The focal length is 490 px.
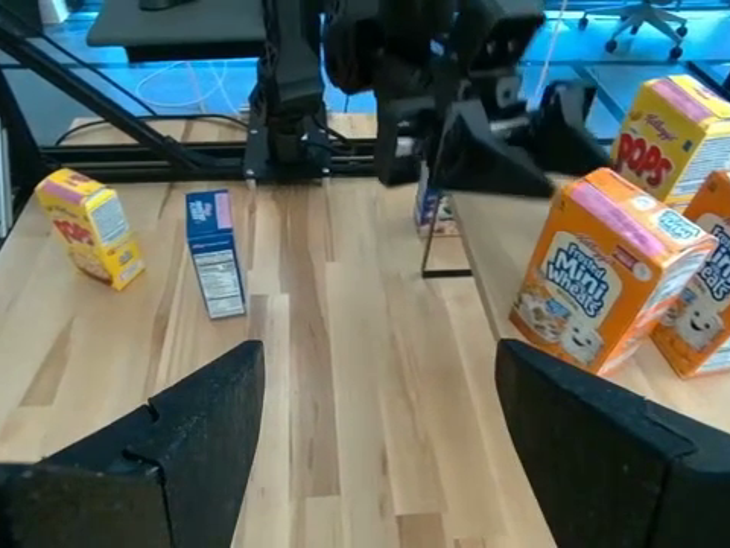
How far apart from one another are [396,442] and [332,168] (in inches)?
16.29

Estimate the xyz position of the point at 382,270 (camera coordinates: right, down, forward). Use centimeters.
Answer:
(2.0, -0.5, 60.2)

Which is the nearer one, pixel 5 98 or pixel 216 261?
pixel 216 261

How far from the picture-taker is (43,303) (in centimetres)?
53.4

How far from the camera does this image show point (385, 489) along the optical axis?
422mm

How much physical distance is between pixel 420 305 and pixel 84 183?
1.248 ft

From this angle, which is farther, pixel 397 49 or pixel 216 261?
pixel 216 261

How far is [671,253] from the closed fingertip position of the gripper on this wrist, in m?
0.20

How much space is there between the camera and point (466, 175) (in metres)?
0.32

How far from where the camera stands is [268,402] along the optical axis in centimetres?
47.1

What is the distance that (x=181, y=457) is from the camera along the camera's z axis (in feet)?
0.20

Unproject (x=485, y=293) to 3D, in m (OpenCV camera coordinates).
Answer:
(0.094, 0.015, 0.389)

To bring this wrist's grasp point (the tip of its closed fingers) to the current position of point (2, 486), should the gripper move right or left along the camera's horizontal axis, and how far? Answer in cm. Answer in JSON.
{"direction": "left", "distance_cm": 3.1}

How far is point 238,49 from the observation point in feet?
3.07

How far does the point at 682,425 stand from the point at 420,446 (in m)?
0.41

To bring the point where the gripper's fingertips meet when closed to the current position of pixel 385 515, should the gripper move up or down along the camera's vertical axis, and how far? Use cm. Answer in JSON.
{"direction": "down", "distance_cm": 18.1}

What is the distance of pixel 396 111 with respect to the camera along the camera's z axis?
0.30 meters

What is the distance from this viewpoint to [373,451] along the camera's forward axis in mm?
445

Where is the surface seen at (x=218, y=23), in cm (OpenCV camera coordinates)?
(-28.7, -48.9, 94.2)

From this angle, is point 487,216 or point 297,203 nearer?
point 487,216

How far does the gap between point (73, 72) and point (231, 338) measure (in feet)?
1.29

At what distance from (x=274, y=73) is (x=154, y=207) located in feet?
0.79

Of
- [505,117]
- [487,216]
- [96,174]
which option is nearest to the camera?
[505,117]

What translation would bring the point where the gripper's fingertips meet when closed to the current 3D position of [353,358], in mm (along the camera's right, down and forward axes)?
(-17, 69, 403)

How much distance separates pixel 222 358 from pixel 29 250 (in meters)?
0.63

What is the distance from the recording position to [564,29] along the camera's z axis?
3480 millimetres

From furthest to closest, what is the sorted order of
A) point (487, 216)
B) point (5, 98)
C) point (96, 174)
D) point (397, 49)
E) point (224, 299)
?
point (96, 174)
point (5, 98)
point (224, 299)
point (487, 216)
point (397, 49)
